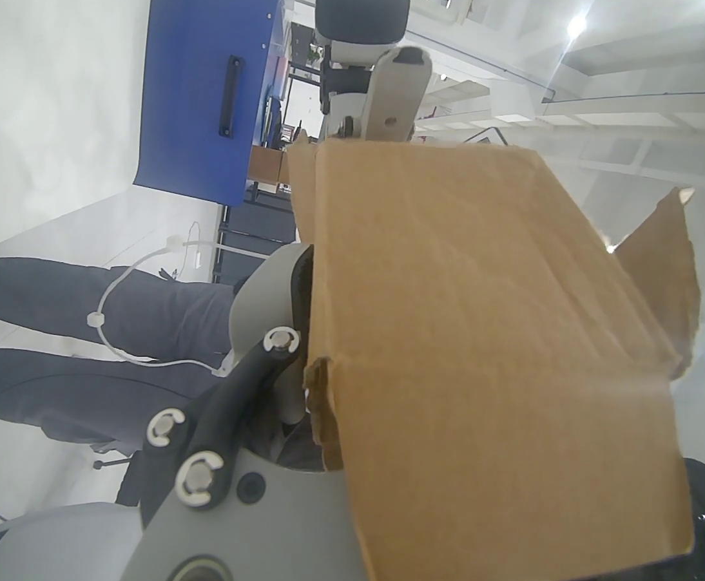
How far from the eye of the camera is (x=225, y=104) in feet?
1.706

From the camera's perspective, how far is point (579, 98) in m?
4.736

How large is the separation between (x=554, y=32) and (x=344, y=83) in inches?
247.01

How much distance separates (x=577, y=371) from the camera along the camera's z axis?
7.0 centimetres

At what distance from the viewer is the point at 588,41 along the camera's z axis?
13.618ft

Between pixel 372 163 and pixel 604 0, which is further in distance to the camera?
pixel 604 0

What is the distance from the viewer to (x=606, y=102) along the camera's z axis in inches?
165.44

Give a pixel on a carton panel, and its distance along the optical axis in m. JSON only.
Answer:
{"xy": [488, 353], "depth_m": 0.070}

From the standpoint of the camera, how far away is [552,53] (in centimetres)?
448.6

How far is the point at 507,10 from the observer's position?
186.62 inches

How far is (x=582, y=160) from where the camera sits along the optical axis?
485.9cm

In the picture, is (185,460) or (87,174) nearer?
(185,460)

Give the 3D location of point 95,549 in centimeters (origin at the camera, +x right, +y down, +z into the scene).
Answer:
(-26.8, 27.5, 28.6)

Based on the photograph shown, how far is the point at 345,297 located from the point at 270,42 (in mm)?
652

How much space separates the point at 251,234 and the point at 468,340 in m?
3.952

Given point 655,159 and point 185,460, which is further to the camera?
point 655,159

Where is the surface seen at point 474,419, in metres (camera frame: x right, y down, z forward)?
(0.024, 0.025, 0.063)

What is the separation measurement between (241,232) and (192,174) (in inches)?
133.19
